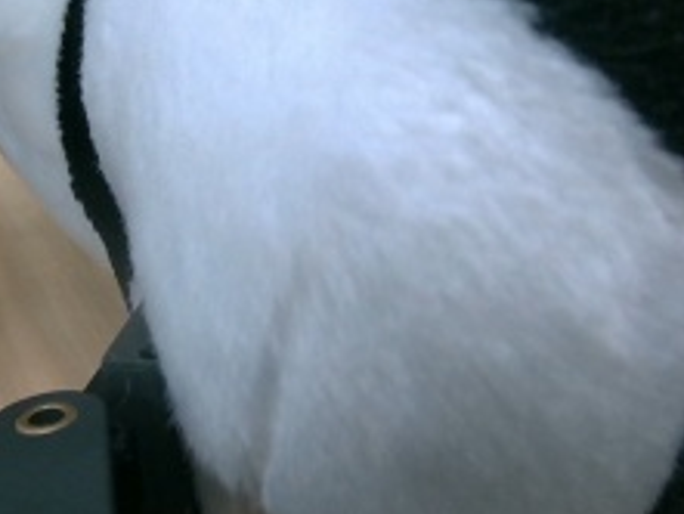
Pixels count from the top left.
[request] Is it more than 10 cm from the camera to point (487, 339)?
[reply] No.
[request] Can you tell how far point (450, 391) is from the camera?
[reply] Roughly 5.7 cm.
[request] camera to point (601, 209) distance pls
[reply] Roughly 6.5 cm.
